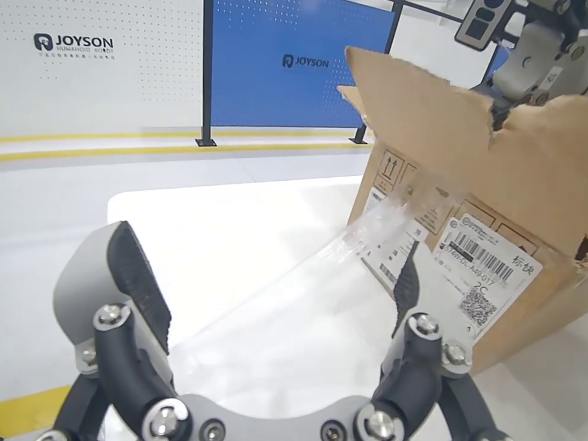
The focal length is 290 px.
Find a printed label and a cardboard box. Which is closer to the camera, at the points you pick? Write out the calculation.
Printed label: pixel (487, 271), depth ~ 24.8 cm
Cardboard box: pixel (538, 207), depth ~ 19.8 cm
Compare the depths: 19.8 < 24.8
Answer: cardboard box
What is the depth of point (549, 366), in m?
0.306
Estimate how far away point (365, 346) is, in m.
0.304
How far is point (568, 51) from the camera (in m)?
0.190
